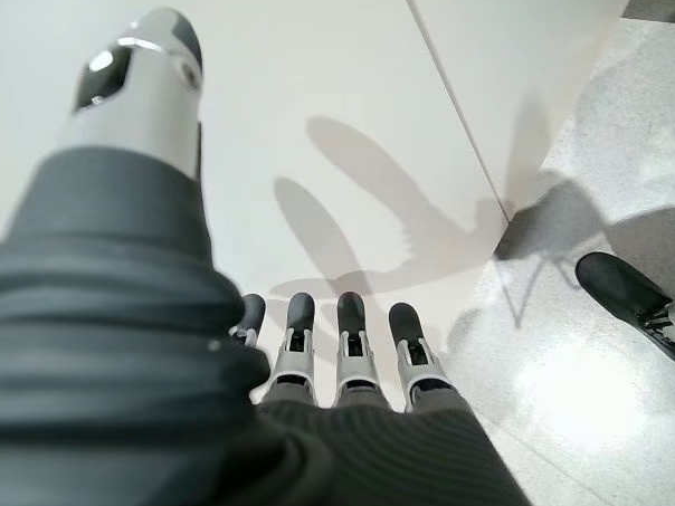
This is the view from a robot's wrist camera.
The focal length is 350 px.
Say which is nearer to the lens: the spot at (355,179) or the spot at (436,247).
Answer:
the spot at (355,179)
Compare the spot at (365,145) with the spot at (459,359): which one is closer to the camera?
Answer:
the spot at (365,145)
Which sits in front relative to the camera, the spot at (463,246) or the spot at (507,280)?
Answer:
the spot at (463,246)
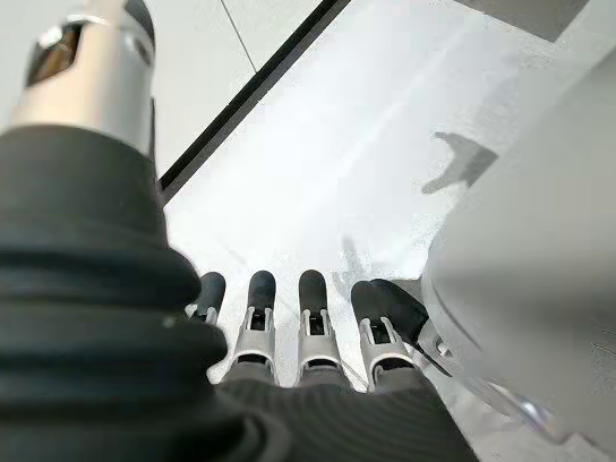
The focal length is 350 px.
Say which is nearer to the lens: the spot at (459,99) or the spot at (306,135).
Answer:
the spot at (459,99)
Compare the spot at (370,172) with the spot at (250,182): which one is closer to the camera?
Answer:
the spot at (370,172)
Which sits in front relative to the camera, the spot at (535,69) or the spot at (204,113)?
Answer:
the spot at (535,69)
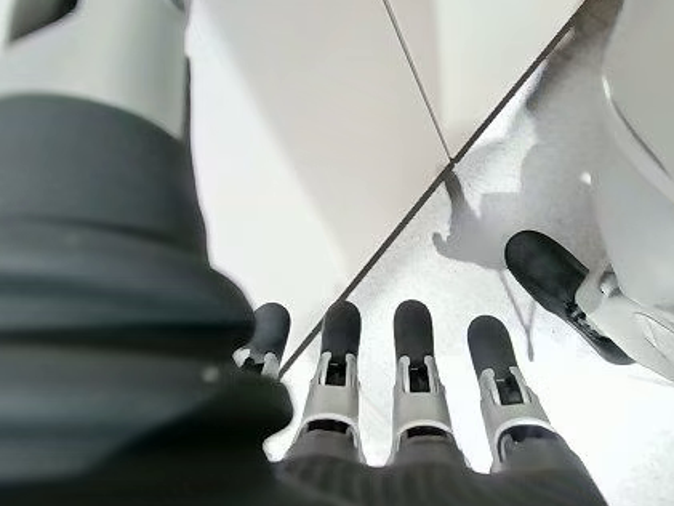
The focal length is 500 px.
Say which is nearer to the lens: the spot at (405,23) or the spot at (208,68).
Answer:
the spot at (208,68)
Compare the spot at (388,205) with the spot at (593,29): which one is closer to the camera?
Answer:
the spot at (388,205)
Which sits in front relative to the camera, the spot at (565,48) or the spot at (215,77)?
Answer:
the spot at (215,77)
